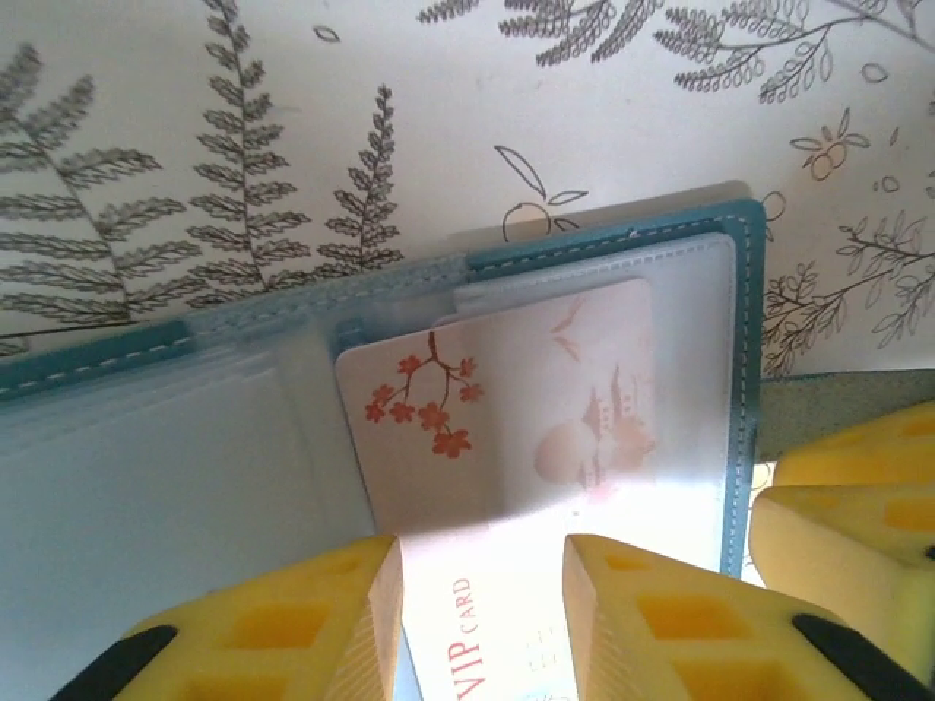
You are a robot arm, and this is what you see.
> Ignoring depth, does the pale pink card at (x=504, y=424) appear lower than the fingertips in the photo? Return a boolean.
false
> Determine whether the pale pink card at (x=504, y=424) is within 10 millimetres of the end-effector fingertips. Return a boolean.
false
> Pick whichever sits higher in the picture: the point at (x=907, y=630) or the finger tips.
the finger tips
